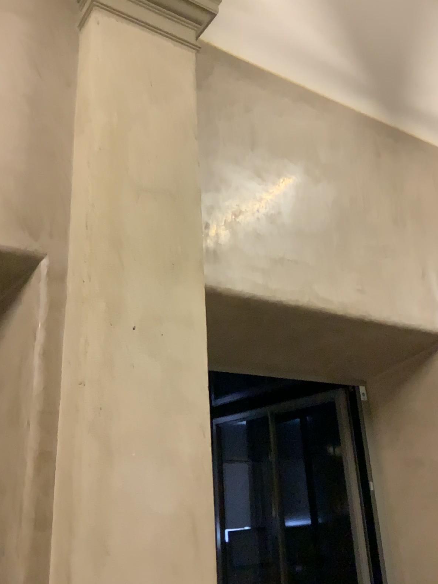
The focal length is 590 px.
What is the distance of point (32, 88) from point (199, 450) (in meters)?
1.67

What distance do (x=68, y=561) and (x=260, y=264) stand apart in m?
1.62

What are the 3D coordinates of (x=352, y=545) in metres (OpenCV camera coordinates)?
(0.81, 1.54, 3.69)

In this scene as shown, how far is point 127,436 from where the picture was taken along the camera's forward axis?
207 cm

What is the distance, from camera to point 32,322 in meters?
2.27

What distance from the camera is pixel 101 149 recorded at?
7.80 feet

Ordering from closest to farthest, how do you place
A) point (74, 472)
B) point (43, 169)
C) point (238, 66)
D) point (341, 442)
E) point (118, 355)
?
point (74, 472), point (118, 355), point (43, 169), point (238, 66), point (341, 442)

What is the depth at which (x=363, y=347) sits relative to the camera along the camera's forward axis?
349 cm

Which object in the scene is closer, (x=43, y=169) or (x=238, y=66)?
(x=43, y=169)

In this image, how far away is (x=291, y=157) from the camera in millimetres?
3381

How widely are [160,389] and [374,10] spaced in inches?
150

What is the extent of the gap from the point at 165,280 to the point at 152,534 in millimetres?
935

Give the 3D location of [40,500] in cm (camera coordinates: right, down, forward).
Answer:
(-60, 70, 202)

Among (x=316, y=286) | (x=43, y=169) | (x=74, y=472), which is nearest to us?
(x=74, y=472)

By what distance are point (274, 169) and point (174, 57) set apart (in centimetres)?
83

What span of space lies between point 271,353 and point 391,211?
125 centimetres

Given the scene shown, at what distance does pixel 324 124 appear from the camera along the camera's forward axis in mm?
3676

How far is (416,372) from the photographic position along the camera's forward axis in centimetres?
373

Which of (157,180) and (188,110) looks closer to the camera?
(157,180)

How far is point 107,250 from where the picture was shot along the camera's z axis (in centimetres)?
224

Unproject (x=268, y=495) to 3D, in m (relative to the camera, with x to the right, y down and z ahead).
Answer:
(0.40, 1.61, 4.78)

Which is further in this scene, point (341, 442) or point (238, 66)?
point (341, 442)

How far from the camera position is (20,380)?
2.23 meters
